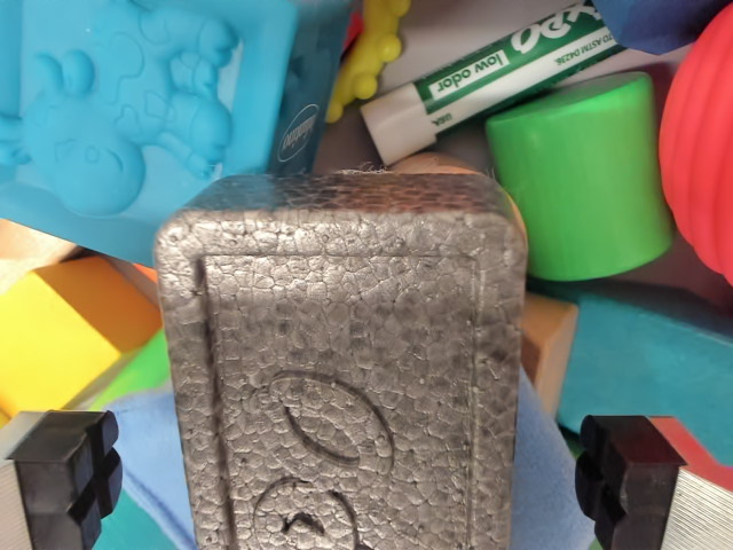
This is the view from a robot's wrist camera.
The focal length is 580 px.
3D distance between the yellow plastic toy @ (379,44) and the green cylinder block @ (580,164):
0.064 m.
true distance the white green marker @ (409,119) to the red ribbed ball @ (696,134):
0.072 m.
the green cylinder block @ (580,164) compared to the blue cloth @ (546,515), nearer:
The blue cloth.
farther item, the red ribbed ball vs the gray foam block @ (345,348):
The red ribbed ball.
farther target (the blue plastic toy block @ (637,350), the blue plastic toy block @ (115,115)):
The blue plastic toy block @ (637,350).
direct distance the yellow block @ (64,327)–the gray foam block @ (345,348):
0.113 m.
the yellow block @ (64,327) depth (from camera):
0.162 m.
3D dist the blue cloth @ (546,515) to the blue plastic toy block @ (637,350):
0.064 m.
